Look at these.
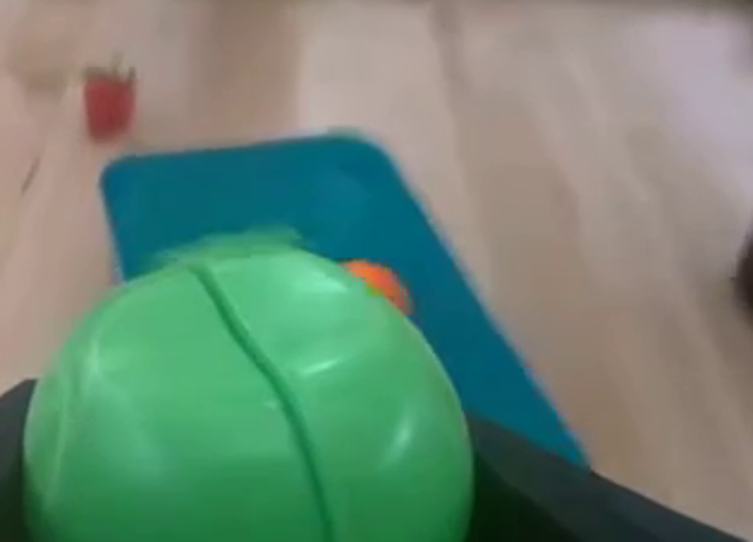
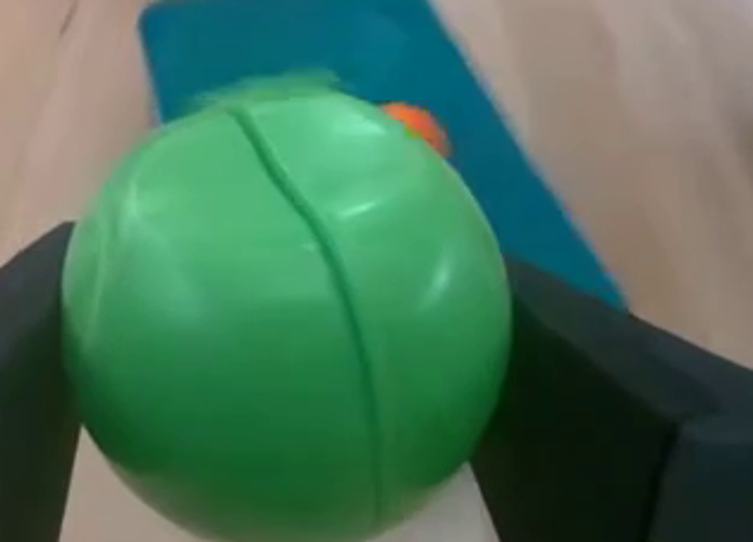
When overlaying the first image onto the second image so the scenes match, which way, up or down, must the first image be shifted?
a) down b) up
b) up
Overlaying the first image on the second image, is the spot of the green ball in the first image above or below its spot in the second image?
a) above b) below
b) below
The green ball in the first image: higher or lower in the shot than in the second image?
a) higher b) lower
b) lower
